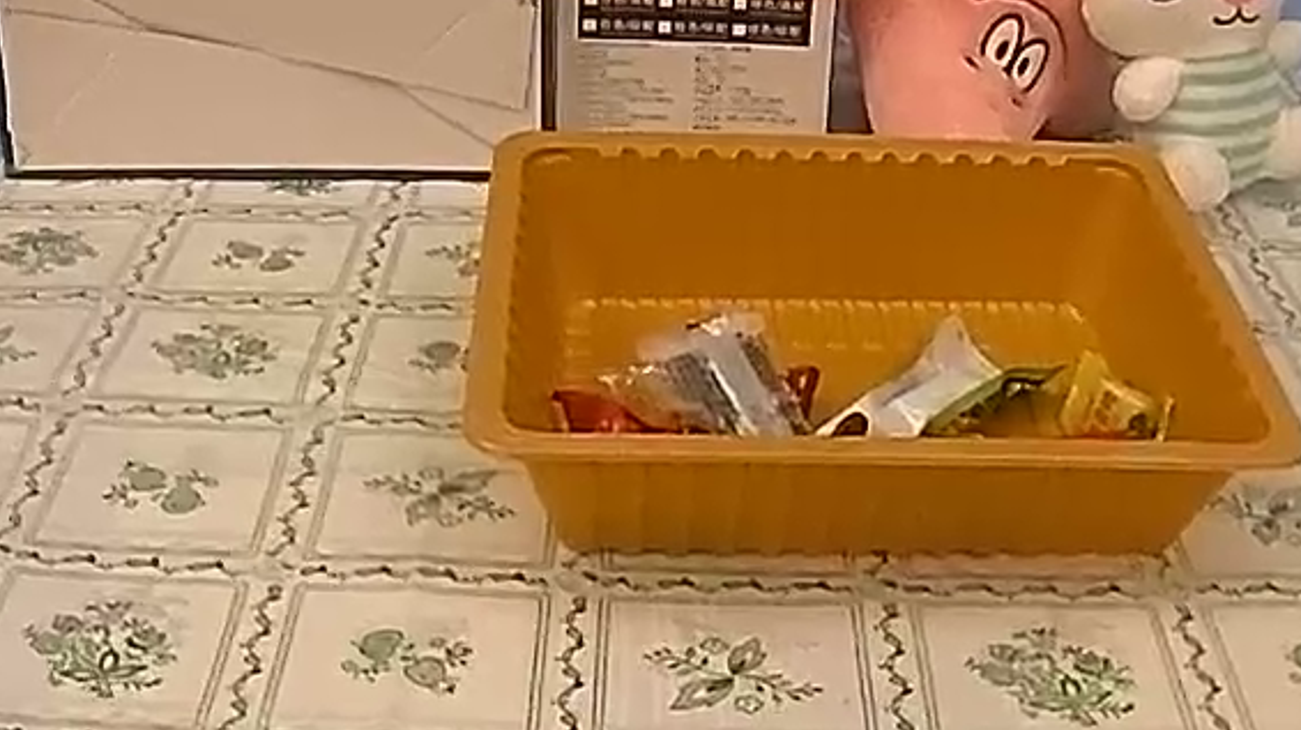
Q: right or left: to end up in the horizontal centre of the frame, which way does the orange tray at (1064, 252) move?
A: Left
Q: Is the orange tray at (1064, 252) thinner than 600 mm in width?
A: Yes
